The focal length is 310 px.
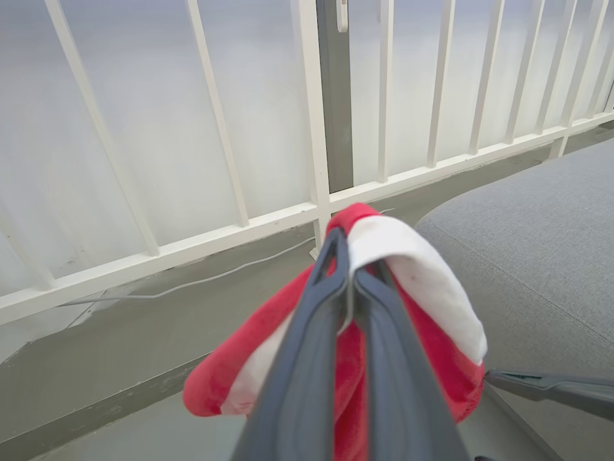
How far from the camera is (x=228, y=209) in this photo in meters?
0.981

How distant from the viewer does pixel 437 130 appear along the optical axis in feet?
2.840

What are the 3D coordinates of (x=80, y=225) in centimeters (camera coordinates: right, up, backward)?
(-58.0, 1.5, -84.1)

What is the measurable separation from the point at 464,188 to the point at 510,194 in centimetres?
62.5

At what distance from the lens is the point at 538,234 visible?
482mm

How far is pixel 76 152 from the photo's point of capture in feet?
2.499

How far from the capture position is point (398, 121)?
1.065 m

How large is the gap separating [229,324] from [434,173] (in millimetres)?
726

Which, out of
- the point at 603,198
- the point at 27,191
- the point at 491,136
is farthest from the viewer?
the point at 491,136

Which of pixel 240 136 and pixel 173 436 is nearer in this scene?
pixel 173 436

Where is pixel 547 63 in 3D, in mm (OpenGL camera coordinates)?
(941, 656, -1085)

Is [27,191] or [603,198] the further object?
[27,191]

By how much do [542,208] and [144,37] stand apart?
2.978ft

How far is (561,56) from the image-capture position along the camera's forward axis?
1022mm

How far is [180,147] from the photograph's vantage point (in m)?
0.849

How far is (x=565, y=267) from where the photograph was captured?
1.385 ft

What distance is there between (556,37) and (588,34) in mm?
140

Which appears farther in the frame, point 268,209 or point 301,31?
point 268,209

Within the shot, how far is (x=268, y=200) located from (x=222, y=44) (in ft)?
1.504

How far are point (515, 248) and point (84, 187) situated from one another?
0.956m

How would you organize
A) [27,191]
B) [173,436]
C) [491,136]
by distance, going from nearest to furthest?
[173,436], [27,191], [491,136]

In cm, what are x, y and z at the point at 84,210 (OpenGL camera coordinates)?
(-56.2, 5.2, -82.9)

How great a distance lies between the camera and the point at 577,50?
1.129 m
